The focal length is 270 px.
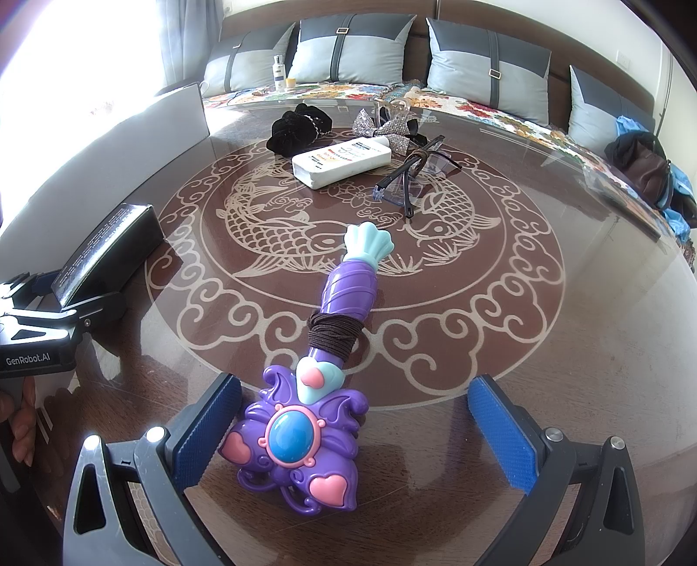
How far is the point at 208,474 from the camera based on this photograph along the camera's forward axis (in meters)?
0.086

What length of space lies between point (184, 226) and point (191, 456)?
0.186m

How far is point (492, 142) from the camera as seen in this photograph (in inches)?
11.99

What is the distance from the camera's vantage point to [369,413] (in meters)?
0.106

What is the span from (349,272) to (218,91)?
1617 millimetres

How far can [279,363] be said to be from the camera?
0.119 meters

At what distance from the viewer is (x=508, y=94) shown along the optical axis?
702mm

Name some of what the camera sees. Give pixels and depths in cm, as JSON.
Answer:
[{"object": "purple toy wand", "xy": [318, 383], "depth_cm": 9.0}]

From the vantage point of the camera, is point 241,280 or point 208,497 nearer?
point 208,497

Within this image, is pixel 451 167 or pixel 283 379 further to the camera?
pixel 451 167

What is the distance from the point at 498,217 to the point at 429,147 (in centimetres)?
8.6

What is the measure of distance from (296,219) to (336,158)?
76 millimetres

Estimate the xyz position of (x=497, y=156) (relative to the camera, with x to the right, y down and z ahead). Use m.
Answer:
(0.184, -0.183, 0.272)

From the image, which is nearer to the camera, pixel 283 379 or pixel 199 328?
pixel 283 379

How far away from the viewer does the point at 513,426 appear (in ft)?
0.223

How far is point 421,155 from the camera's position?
18.9 cm

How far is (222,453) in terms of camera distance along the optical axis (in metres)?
0.080

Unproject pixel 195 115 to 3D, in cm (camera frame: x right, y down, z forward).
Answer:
(-23.6, -27.4, 27.8)
